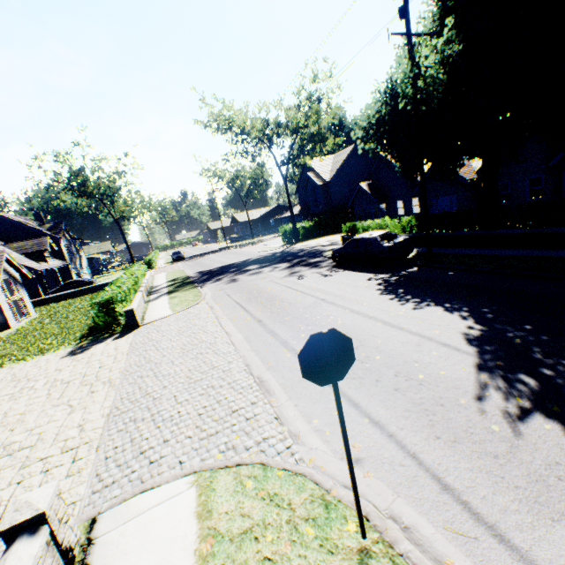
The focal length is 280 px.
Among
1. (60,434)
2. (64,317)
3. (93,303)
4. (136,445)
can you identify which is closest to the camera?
(136,445)

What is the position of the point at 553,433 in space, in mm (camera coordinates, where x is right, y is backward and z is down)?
(3557, -3701, 1984)

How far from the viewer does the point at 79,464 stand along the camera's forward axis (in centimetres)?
503

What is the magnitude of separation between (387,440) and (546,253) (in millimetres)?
11035

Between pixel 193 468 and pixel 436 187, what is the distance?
1073 inches

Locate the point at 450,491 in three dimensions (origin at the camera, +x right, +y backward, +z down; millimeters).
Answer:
(1959, -3291, 2432)

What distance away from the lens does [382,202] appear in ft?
104

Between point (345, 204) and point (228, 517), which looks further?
point (345, 204)

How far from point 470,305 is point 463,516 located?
6151mm

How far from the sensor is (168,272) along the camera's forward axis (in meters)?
32.8

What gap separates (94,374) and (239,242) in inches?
2257

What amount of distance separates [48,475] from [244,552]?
4175mm

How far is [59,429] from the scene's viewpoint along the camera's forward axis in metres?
6.25

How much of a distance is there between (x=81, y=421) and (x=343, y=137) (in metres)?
87.7

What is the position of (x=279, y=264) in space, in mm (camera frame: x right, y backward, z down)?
(-239, -21859, -1400)

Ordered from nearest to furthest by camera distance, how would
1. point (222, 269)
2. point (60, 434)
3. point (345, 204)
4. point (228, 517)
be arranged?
point (228, 517)
point (60, 434)
point (222, 269)
point (345, 204)

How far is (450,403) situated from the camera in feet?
15.0

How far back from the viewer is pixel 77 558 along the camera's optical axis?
132 inches

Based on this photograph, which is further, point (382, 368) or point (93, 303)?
point (93, 303)

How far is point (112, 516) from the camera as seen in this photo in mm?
3793

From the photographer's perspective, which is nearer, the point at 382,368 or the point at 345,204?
the point at 382,368

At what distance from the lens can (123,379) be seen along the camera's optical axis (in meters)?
8.03

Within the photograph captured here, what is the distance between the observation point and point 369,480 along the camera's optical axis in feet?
11.8
